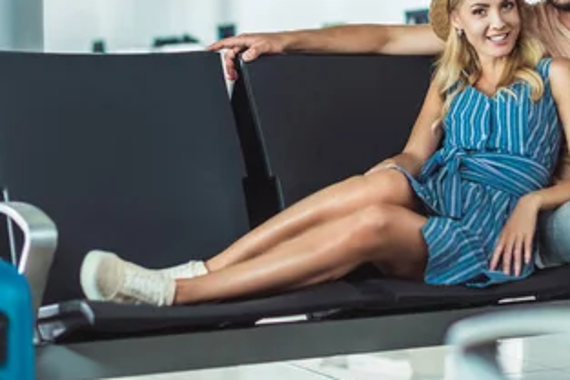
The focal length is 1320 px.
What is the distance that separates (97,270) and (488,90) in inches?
43.0

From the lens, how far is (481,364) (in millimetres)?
1290

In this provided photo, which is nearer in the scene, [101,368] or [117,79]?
[101,368]

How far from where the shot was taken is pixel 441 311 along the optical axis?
9.21ft

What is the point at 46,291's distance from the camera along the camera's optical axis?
2.90 metres

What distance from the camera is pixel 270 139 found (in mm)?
3271

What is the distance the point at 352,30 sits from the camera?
348 centimetres

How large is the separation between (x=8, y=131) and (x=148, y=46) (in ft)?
32.4

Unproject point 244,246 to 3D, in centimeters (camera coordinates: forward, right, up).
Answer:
(294, -9, -12)

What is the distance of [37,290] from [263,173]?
87 centimetres

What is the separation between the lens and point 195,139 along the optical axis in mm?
3218

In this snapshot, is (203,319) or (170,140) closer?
(203,319)

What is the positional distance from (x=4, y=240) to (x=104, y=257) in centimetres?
42

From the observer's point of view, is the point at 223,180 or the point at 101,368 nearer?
the point at 101,368

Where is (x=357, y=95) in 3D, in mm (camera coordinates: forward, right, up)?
(3409, 188, 245)

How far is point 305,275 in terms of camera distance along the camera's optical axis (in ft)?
9.25

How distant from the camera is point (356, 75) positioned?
3.43 metres

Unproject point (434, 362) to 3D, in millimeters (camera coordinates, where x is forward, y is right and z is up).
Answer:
(4339, 489, -566)

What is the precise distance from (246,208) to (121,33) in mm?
10571

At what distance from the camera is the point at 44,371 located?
8.10 ft

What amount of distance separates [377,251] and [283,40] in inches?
29.0
